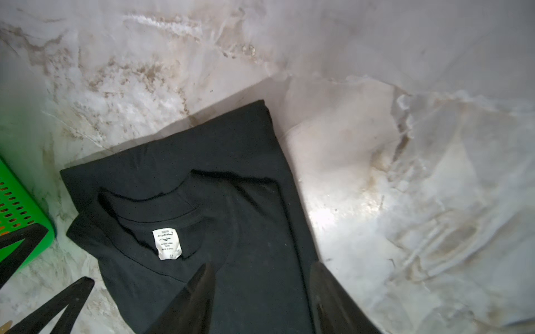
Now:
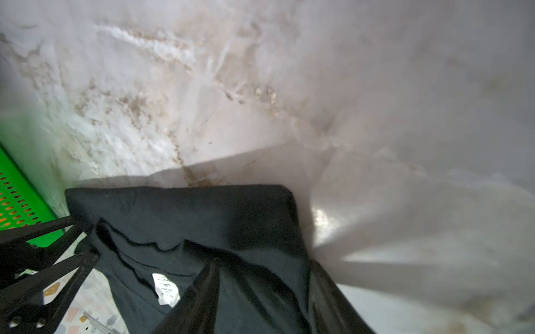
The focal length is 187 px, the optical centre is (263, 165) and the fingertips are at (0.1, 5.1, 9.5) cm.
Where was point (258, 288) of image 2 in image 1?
[250, 187]
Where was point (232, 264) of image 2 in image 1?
[231, 179]
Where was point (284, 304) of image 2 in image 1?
[270, 190]
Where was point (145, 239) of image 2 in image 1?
[149, 193]
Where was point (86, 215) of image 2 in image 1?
[85, 191]
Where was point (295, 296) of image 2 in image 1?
[277, 183]
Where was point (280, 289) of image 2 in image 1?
[266, 182]
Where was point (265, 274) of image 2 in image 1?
[255, 178]
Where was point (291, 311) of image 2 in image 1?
[275, 195]
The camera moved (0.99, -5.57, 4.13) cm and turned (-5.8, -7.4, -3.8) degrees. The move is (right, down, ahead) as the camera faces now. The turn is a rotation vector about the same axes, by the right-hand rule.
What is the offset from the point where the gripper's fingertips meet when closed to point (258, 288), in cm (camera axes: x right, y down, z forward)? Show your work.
Match in image 1: (250, 187)
Lens distortion: small
Corrected for the turn = (250, 187) rotated by (5.8, 7.4, 3.8) degrees = (273, 168)
Parallax in y = 168 - 288 = -120 px
Pixels from centre = 168 - 165 = 3 px
Depth = (focal length · move down - pixels from centre · move ahead) / parallax = (187 · (-5.57) - 3 · 4.13) / (-120) = (-1041.59 - 12.39) / (-120) = -1053.98 / (-120) = 8.8 cm
Right of the camera ≈ -0.2 cm
Down from the camera ≈ 5.4 cm
From the fingertips = (right, down, depth) - fingertips = (-0.2, 5.4, 8.8) - (0.1, 5.1, 9.5) = (-0.3, 0.3, -0.7) cm
Would the fingertips close on that exact spot? yes
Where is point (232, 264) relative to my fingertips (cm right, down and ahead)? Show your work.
Match in image 1: (231, 179)
Lens distortion: small
Corrected for the turn = (231, 179) rotated by (5.8, 7.4, 3.8) degrees = (255, 159)
Parallax in y = 159 - 264 = -105 px
Pixels from centre = 159 - 165 = -6 px
Depth = (focal length · move down - pixels from centre · move ahead) / parallax = (187 · (-5.57) - (-6) · 4.13) / (-105) = (-1041.59 - (-24.78)) / (-105) = -1016.81 / (-105) = 9.7 cm
Right of the camera ≈ -1.6 cm
Down from the camera ≈ 4.8 cm
From the fingertips = (right, down, depth) - fingertips = (-1.6, 4.8, 9.7) - (0.1, 5.1, 9.5) = (-1.7, -0.3, 0.2) cm
Would the fingertips close on that exact spot? yes
